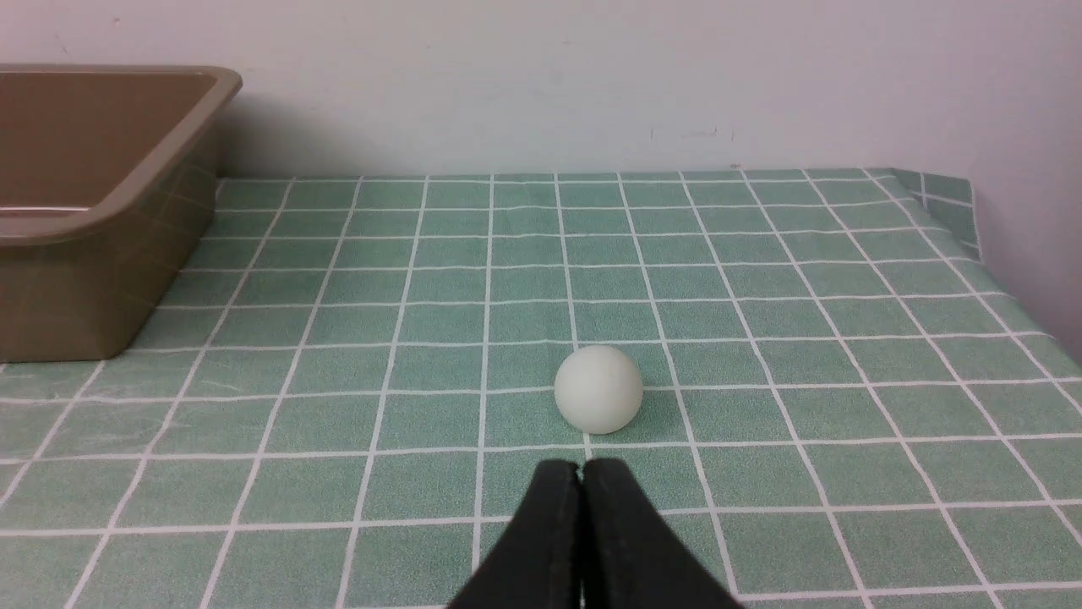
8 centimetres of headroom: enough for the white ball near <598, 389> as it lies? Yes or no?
yes
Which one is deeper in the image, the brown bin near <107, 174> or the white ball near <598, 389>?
Between the white ball near <598, 389> and the brown bin near <107, 174>, the greater distance from the camera belongs to the brown bin.
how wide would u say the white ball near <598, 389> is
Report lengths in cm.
A gripper closing on the white ball near <598, 389> needs an opening of about 4.0 centimetres.
